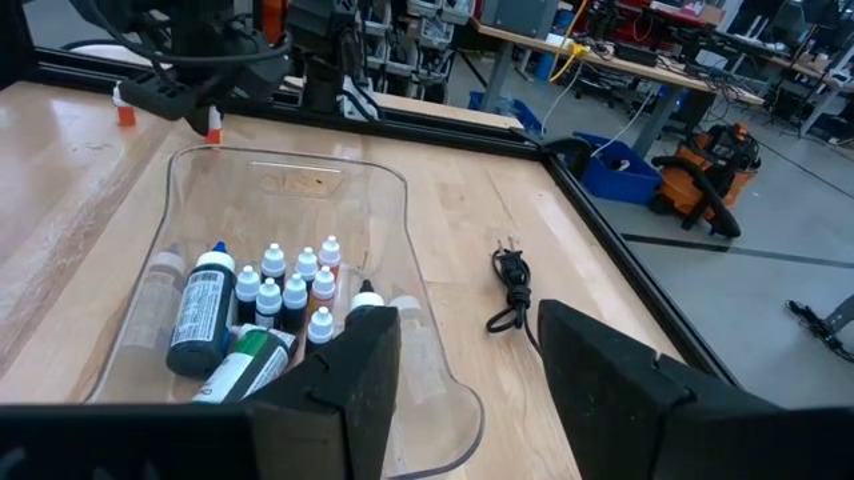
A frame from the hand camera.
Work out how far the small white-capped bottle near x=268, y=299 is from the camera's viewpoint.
30.5 centimetres.

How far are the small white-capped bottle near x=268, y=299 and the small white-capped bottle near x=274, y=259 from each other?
3.1 centimetres.

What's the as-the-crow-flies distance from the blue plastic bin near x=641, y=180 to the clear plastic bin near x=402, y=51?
161.8 centimetres.

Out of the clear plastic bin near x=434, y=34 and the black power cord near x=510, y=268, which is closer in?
The black power cord.

